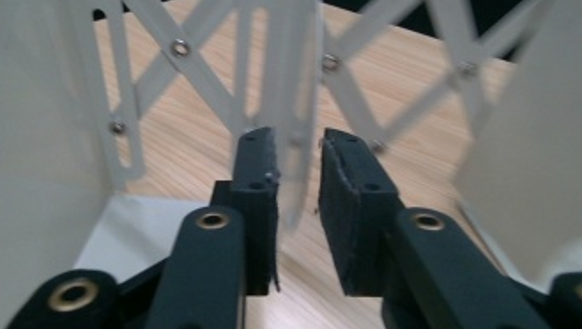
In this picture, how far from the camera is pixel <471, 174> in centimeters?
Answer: 25.2 cm.
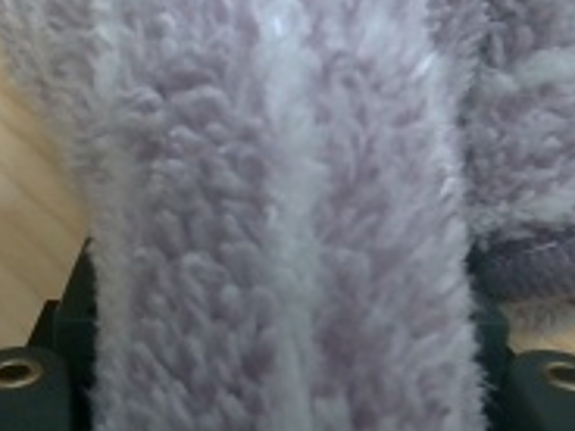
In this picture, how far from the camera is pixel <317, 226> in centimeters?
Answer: 6.6 cm.
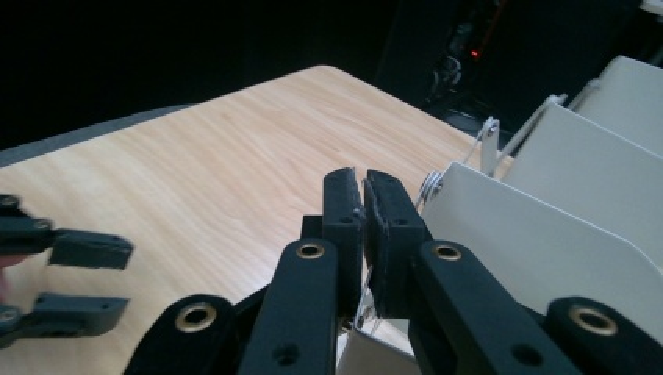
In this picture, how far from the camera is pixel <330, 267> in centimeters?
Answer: 6.6 cm.
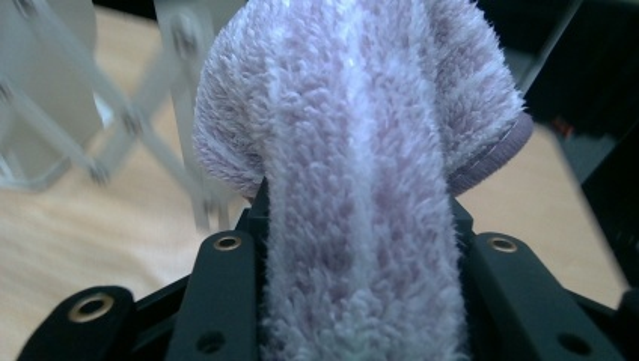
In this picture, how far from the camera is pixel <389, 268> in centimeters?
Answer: 6.2 cm.
